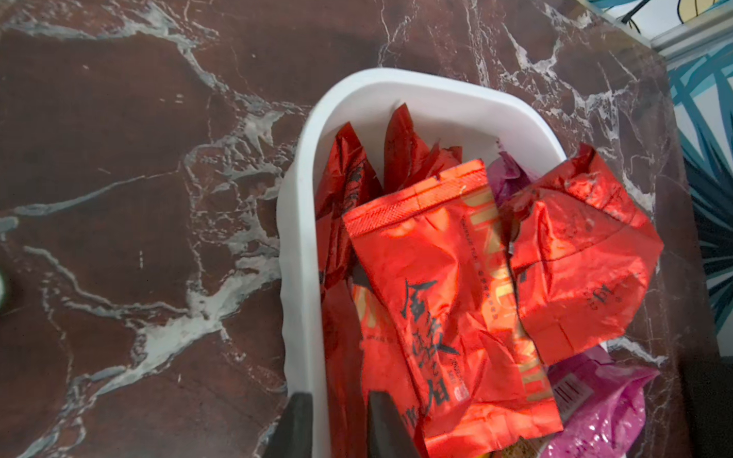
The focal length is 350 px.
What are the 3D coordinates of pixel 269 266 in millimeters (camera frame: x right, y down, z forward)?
(-49, 17, 171)

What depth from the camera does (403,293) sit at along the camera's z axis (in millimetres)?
133

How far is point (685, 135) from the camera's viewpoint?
514mm

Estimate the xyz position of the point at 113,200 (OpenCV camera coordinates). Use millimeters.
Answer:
(-108, -12, 138)

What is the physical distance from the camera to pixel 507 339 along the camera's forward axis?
13.6cm

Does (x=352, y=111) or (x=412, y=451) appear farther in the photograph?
(x=352, y=111)

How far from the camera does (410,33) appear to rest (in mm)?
243

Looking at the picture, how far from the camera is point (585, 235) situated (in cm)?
13.3

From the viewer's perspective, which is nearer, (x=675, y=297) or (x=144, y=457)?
(x=144, y=457)

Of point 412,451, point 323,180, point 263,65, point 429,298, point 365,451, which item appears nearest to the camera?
point 412,451

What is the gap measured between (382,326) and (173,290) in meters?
0.10

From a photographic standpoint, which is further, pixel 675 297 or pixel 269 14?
pixel 675 297

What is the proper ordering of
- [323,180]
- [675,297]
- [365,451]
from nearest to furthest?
[365,451] → [323,180] → [675,297]

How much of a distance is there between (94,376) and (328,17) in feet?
0.69

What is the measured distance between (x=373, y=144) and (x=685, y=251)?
0.44m

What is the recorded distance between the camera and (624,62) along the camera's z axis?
1.373 ft

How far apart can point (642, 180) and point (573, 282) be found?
0.35m

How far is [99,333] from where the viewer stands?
0.13 metres

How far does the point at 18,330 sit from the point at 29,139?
0.226 ft

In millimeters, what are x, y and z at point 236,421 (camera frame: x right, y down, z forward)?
(-59, 81, 155)

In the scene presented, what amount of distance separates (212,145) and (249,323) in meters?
0.08

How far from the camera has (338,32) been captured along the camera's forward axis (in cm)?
21.1

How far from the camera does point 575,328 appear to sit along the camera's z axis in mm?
134
